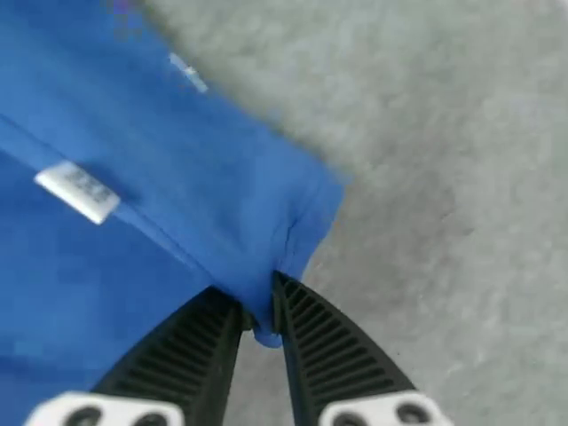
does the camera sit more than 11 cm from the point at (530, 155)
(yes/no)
Yes.
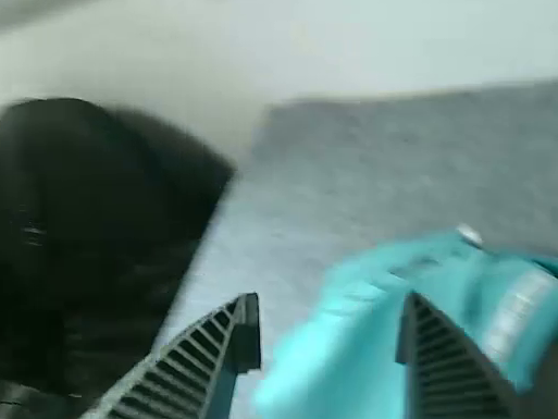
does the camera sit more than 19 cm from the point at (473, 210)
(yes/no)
Yes.
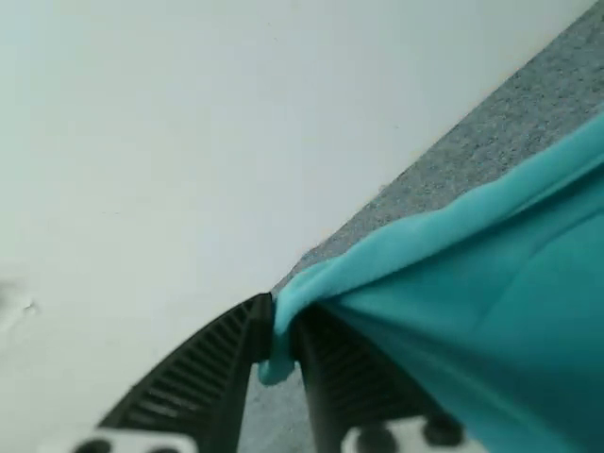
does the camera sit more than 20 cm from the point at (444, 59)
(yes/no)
Yes.
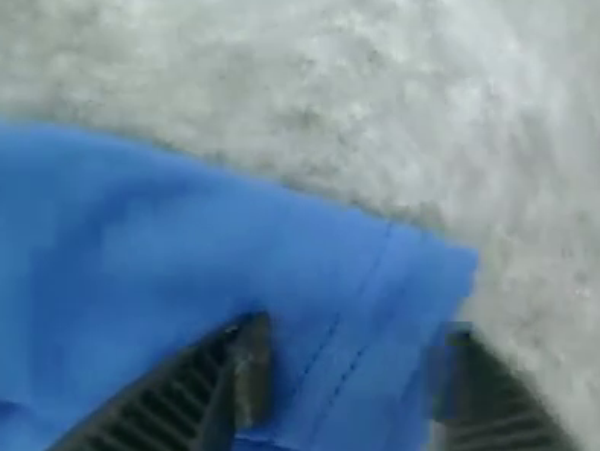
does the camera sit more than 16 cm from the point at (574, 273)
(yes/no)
No.
